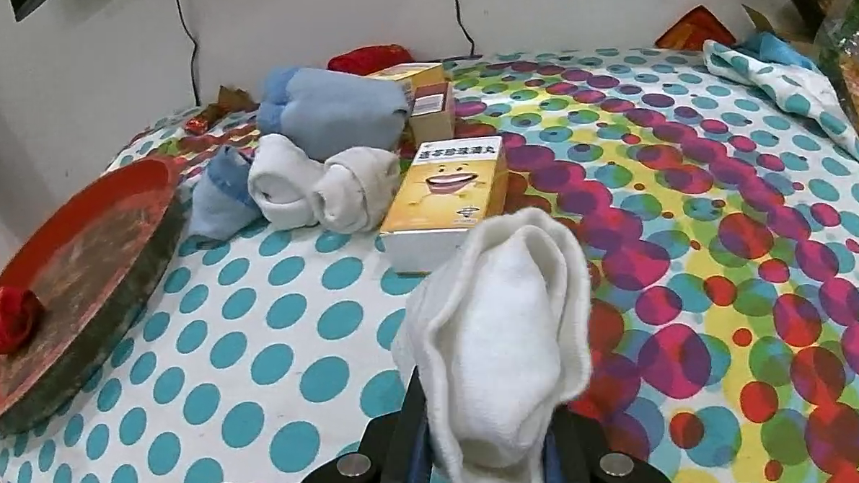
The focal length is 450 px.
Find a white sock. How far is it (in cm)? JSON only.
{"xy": [503, 347], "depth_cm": 9.2}
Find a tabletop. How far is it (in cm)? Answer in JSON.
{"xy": [738, 282], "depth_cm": 18.9}
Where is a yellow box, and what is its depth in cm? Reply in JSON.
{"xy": [446, 200], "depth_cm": 21.8}
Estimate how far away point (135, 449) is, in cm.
16.6
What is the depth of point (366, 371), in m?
0.19
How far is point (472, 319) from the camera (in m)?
0.09
